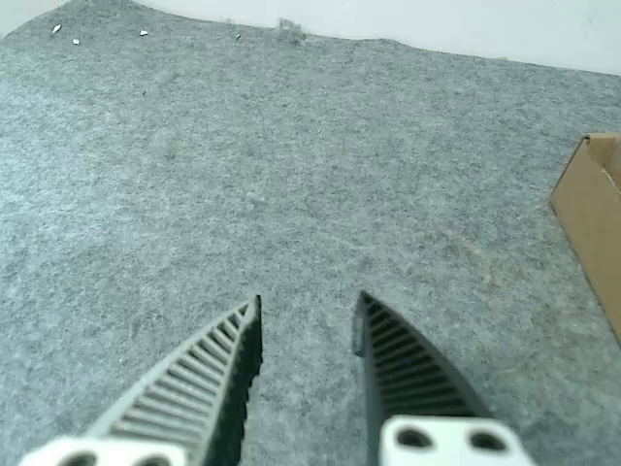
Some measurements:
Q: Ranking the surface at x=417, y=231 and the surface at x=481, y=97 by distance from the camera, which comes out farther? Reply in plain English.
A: The farther one is the surface at x=481, y=97.
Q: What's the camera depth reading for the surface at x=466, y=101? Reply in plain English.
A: Maybe 386 mm.
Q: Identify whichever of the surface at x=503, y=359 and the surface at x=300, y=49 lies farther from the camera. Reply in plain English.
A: It's the surface at x=300, y=49.
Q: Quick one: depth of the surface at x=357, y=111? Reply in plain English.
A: 380 mm from the camera.
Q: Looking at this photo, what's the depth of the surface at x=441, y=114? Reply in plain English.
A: That's 376 mm.
